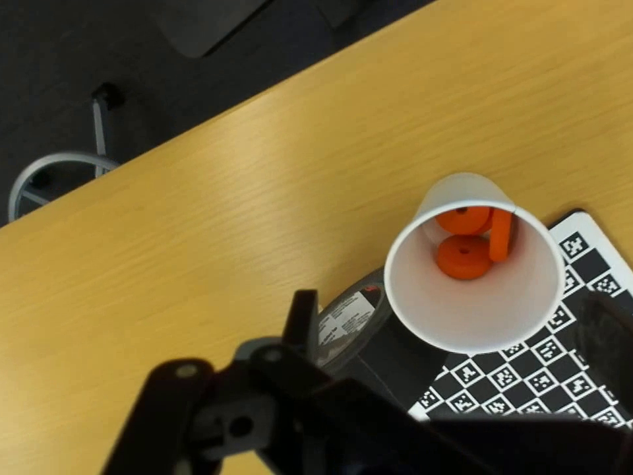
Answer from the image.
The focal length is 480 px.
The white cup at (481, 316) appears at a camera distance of 28 centimetres.
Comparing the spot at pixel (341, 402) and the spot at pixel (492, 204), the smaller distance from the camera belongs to the spot at pixel (341, 402).
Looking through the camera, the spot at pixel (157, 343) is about 45 centimetres away.
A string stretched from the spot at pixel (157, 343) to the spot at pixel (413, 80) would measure 32 centimetres.
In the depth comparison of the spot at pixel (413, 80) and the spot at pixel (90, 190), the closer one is the spot at pixel (413, 80).
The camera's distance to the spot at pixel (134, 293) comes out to 43 centimetres.
